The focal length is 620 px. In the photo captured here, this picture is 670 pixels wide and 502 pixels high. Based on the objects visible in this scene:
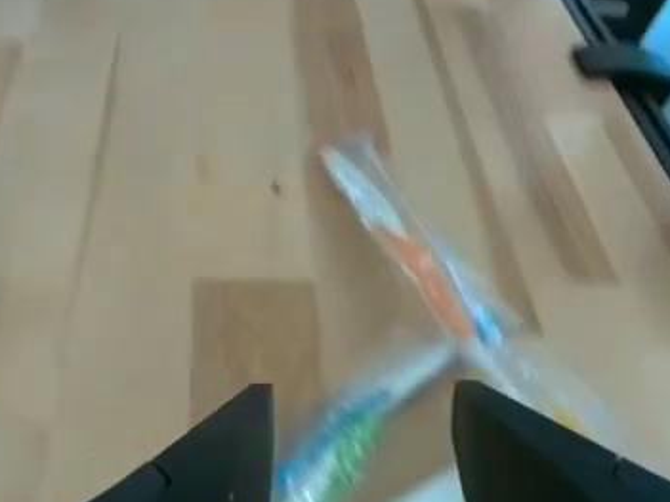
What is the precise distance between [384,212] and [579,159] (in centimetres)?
12.3

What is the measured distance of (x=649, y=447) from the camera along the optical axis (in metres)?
0.216

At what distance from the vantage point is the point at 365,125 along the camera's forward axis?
0.307 m

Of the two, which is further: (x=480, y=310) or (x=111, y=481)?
(x=480, y=310)

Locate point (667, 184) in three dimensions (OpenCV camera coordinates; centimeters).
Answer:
(16.5, -3.3, 31.4)

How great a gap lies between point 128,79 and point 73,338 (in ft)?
0.483

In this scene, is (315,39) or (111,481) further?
(315,39)

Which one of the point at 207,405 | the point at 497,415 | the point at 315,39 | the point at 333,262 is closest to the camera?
the point at 497,415

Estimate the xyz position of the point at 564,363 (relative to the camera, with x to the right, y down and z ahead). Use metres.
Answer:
(0.086, 0.043, 0.234)

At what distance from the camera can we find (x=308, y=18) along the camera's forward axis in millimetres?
361

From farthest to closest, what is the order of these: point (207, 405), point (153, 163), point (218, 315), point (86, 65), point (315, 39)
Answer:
point (315, 39), point (86, 65), point (153, 163), point (218, 315), point (207, 405)

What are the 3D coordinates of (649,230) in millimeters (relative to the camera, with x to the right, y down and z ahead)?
(145, -9, 290)

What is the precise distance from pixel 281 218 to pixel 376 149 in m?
0.066

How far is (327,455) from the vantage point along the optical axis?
0.183 meters

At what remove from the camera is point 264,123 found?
0.296 metres

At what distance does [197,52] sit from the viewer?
0.324 metres

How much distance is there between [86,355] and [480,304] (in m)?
0.147

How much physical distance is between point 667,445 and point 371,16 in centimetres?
27.5

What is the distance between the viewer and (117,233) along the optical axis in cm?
24.0

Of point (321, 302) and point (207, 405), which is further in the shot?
point (321, 302)

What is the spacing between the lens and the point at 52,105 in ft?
0.922

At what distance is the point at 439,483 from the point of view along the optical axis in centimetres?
18.7

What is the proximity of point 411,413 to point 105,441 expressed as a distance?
0.100 meters
